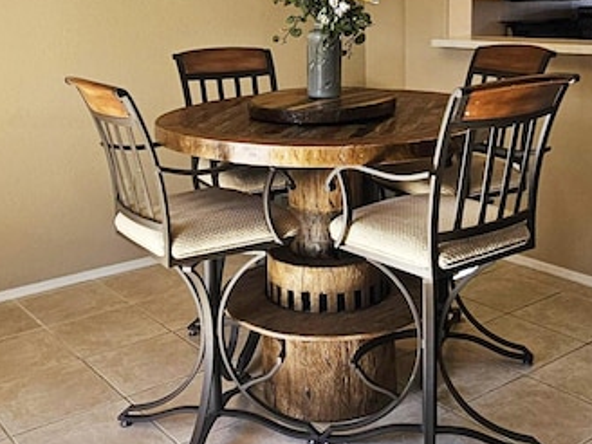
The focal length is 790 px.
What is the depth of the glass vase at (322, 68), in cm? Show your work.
Opposite edges: (324, 30), (324, 99)
Real span ≈ 22.4 cm
Span in the image = 99 - 30 = 69 px
Distance = focal length · real span / span in the image = 790 · 22.4 / 69 = 256.5 cm
